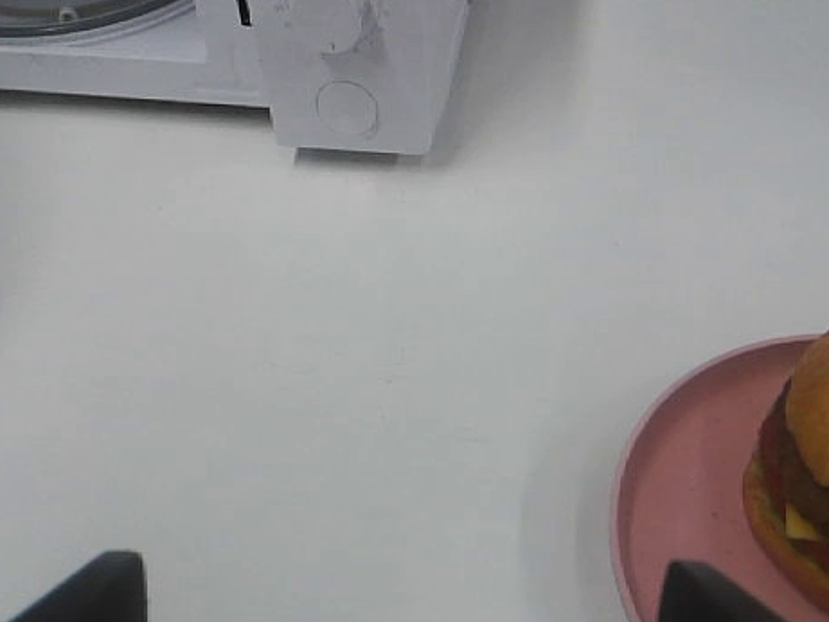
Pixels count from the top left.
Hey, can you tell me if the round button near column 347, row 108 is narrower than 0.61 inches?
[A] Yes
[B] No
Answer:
B
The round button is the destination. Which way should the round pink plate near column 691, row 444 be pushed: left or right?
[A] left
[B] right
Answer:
A
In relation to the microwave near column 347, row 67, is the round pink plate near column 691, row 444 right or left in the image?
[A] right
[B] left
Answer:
A
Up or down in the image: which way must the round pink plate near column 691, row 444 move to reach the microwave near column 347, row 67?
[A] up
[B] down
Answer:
A
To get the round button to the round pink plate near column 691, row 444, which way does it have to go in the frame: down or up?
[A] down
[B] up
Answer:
A
